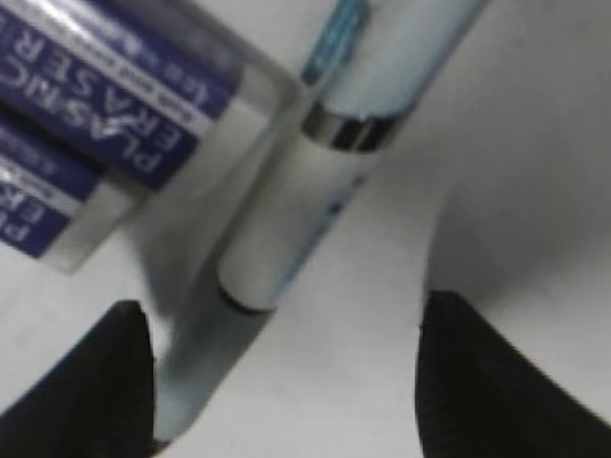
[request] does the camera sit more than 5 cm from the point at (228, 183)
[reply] yes
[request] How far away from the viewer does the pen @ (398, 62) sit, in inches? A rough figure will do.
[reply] 4 in
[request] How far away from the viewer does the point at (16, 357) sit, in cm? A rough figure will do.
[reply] 14 cm
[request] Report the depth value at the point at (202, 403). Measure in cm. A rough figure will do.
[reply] 14 cm
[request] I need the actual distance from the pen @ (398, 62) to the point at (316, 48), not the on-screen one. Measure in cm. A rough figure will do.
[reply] 1 cm
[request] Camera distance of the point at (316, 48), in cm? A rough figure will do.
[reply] 9 cm
